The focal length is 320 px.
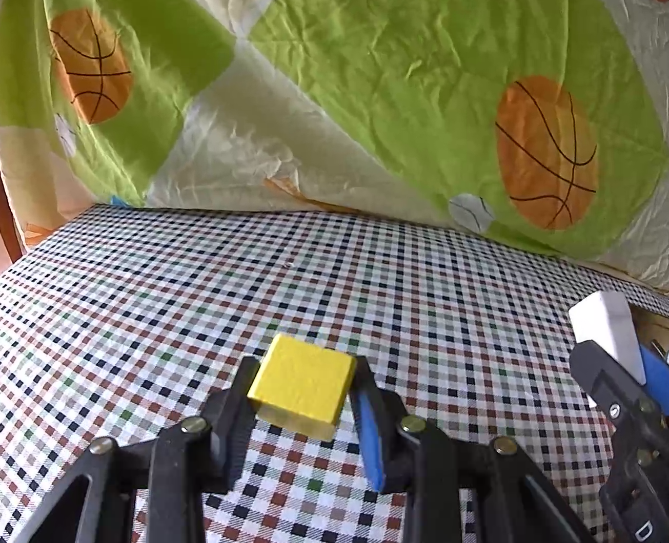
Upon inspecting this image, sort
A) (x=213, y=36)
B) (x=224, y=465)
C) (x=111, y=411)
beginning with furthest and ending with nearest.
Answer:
(x=213, y=36) > (x=111, y=411) > (x=224, y=465)

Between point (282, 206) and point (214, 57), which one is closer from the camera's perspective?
point (214, 57)

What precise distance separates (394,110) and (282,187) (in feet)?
0.470

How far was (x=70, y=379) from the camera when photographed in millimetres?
140

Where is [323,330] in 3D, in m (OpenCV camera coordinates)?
(-0.007, 0.040, 0.209)

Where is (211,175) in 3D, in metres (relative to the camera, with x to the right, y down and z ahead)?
(-0.131, -0.106, 0.310)

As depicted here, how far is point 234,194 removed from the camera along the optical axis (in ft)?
1.067

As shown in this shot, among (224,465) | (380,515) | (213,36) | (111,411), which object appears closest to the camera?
(224,465)

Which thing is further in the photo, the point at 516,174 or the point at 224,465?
the point at 516,174

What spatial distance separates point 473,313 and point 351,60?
9.43 inches

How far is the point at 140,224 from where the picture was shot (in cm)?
31.4

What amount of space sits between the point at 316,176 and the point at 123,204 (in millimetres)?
248

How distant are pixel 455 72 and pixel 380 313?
0.725 feet

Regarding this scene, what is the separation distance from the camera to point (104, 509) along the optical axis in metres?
0.038

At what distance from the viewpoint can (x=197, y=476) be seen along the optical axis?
5.7 centimetres

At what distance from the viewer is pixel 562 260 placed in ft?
1.136

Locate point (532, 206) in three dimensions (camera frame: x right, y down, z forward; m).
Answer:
(0.213, -0.071, 0.282)

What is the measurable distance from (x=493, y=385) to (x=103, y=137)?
436 mm

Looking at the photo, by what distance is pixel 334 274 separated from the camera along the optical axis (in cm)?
26.5

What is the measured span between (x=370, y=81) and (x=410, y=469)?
11.05 inches

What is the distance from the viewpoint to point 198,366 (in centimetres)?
17.3

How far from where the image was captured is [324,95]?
261 mm
